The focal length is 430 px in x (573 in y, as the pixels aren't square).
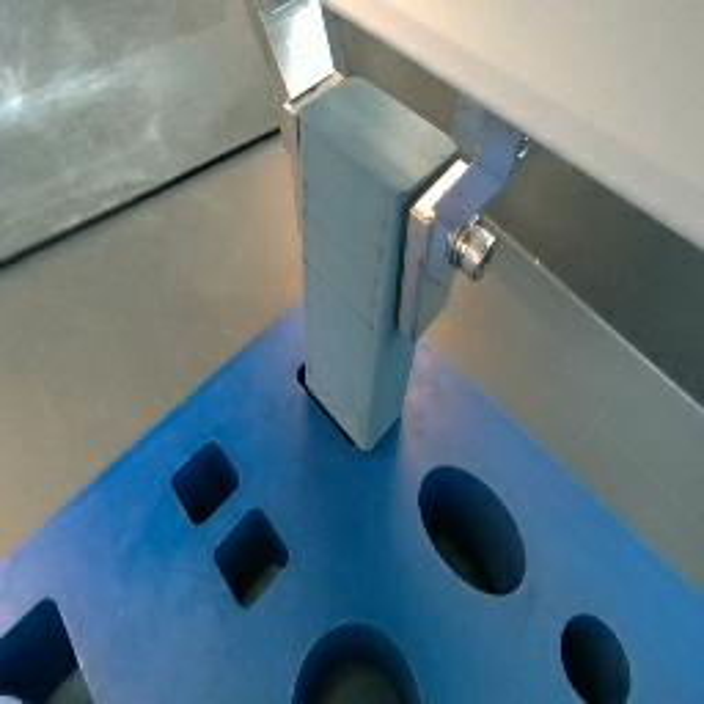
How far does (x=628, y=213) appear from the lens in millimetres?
256

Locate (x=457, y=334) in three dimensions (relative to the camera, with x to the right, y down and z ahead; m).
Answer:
(0.074, -0.009, 0.281)

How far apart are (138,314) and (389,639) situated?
0.232 m

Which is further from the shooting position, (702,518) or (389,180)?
(702,518)

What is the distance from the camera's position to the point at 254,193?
35.7 centimetres

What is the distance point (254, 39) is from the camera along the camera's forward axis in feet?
1.280

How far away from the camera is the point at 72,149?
333 mm

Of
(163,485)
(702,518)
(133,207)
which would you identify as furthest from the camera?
(133,207)

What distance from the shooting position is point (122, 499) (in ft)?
0.574

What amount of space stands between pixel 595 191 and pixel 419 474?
19.3 centimetres

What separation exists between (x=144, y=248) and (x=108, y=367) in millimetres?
87

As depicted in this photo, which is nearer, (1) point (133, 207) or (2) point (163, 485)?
(2) point (163, 485)

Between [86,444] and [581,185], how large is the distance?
32.6 centimetres

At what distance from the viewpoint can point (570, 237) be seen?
0.290 metres

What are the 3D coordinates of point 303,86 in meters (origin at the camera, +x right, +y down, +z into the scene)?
(-0.012, -0.057, 0.123)

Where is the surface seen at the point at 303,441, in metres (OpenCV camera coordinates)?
(-0.018, 0.029, 0.187)

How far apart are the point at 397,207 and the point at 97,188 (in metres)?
0.321

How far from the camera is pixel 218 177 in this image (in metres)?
0.370

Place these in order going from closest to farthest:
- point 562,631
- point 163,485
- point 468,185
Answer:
point 468,185 < point 562,631 < point 163,485

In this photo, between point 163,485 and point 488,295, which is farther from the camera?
point 488,295

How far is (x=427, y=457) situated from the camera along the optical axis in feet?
0.600

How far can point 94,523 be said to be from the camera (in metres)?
0.170

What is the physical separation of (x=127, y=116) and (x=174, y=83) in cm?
4.5
